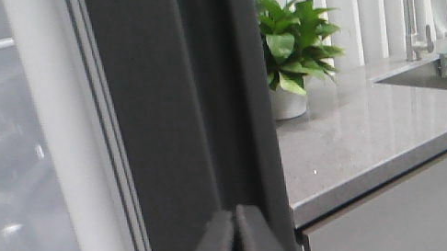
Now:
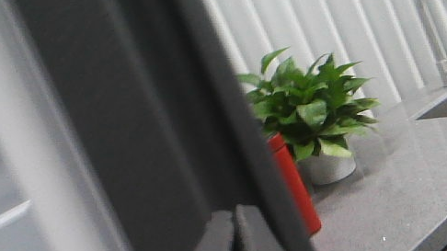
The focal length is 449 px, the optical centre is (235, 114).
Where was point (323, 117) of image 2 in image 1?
[288, 51]
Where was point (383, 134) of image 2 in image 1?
[338, 87]
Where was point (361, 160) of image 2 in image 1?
[311, 106]
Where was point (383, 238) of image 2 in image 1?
[314, 171]
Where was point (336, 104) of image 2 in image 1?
[304, 43]
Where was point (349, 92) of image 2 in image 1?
[319, 36]
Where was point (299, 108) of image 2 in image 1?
[268, 37]
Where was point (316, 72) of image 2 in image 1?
[293, 8]
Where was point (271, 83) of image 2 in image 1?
hidden
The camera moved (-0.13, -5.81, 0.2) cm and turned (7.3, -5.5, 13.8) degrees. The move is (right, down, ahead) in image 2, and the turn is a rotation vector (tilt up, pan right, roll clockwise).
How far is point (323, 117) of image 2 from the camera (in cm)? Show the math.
Same point in image 1: (288, 51)
Lens distortion: small
Without the rotation = (288, 51) rotated by (-7.3, 5.5, -13.8) degrees = (321, 92)
Shift in y = 92 - 117 = -25 px
Pixels from centre = 92 - 114 = -22 px
Depth = (focal length * move down - pixels from centre * move ahead) / shift = (449 * (-5.81) - (-22) * 0.2) / (-25) = (-2608.69 - (-4.4)) / (-25) = -2604.29 / (-25) = 104.2 cm
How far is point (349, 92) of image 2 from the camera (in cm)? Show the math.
Same point in image 1: (319, 36)
Lens distortion: small
Without the rotation = (319, 36) rotated by (-7.3, 5.5, -13.8) degrees = (348, 70)
Shift in y = 70 - 92 = -22 px
Pixels from centre = 70 - 114 = -44 px
Depth = (focal length * move down - pixels from centre * move ahead) / shift = (449 * (-5.81) - (-44) * 0.2) / (-22) = (-2608.69 - (-8.8)) / (-22) = -2599.89 / (-22) = 118.2 cm
